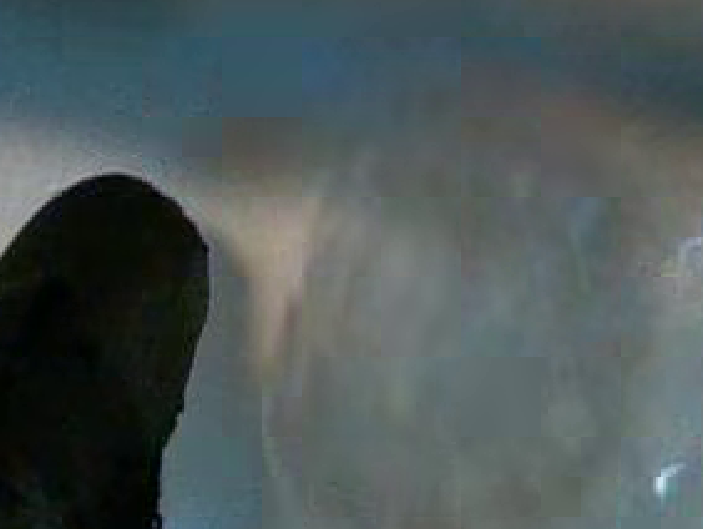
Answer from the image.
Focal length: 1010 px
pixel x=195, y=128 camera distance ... 12 centimetres
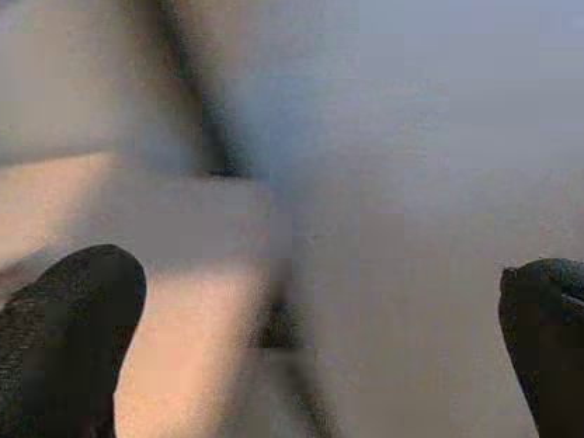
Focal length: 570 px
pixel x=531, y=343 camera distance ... 9 centimetres
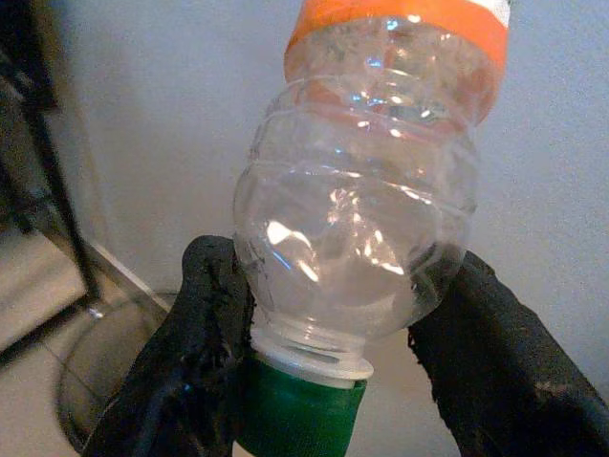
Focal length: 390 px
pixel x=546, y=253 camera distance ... 27 centimetres
